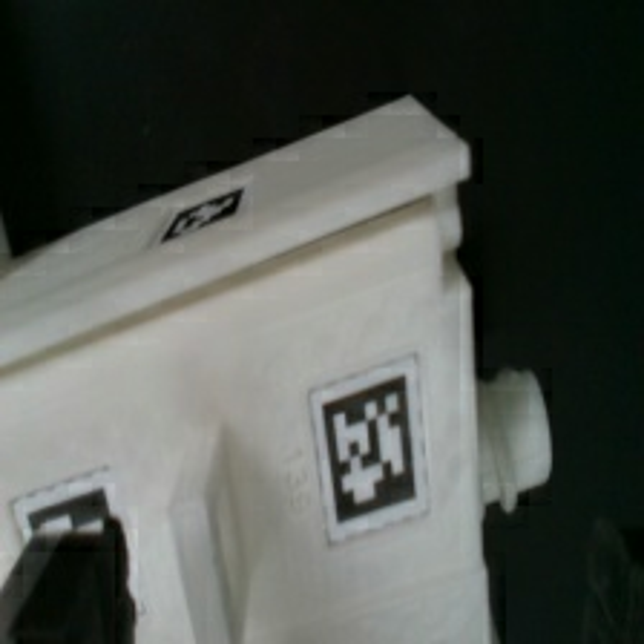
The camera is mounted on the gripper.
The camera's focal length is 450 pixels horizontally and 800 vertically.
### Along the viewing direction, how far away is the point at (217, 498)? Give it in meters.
about 0.096 m

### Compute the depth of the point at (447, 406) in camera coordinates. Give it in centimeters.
about 10.7 cm

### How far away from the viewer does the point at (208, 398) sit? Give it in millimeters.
about 105 mm

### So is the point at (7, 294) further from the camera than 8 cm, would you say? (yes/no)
yes

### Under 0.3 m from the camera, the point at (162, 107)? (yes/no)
yes

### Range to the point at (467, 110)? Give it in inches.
about 5.9 in

